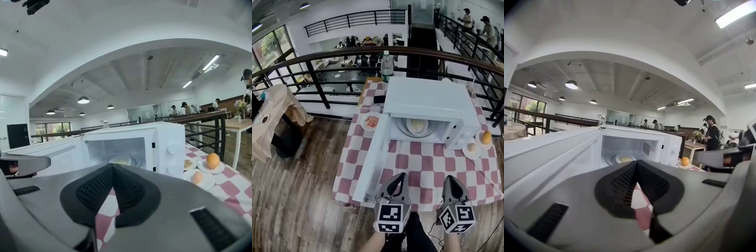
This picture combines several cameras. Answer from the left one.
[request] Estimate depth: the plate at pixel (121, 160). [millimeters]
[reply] 454
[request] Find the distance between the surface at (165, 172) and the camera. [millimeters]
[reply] 275
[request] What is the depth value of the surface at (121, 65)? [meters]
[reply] 2.652
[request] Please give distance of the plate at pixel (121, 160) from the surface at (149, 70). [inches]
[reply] 152.0
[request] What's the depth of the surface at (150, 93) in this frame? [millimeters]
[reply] 4539
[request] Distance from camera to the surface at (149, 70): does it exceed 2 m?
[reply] yes
